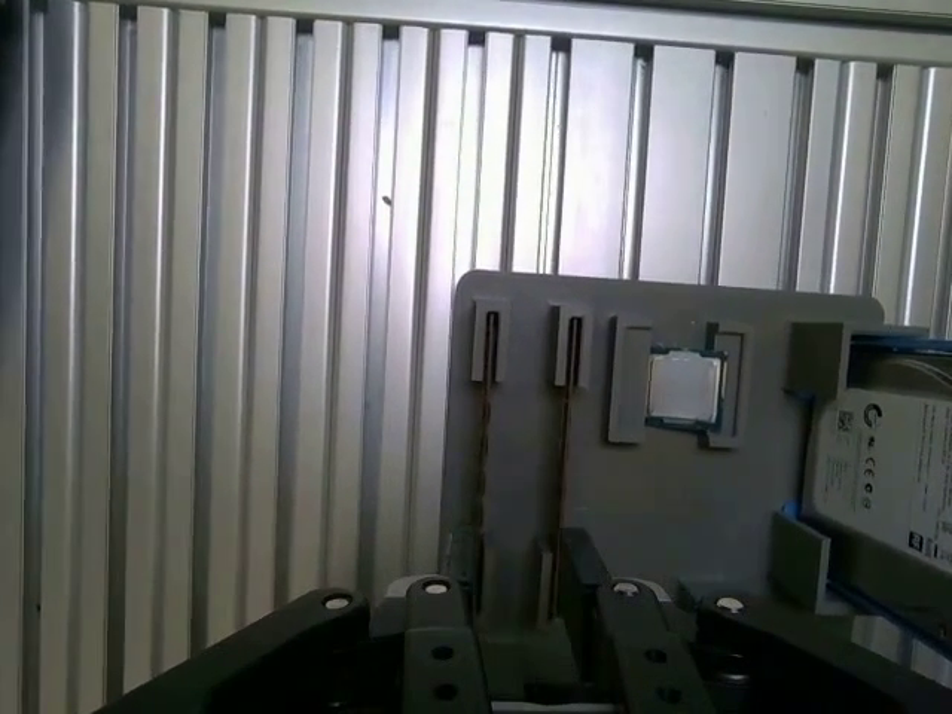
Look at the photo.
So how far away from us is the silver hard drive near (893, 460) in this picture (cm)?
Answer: From the viewpoint of this photo, the silver hard drive near (893, 460) is 22.5 centimetres away.
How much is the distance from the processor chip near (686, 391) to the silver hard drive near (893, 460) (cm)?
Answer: The distance of the processor chip near (686, 391) from the silver hard drive near (893, 460) is about 8.3 centimetres.
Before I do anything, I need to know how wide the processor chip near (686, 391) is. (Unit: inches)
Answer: The width across the processor chip near (686, 391) works out to 1.3 inches.
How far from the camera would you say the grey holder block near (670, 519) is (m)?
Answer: In camera coordinates, the grey holder block near (670, 519) has a depth of 0.282 metres.
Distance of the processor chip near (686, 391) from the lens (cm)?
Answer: Along the camera's viewing axis, the processor chip near (686, 391) is 27.1 centimetres out.
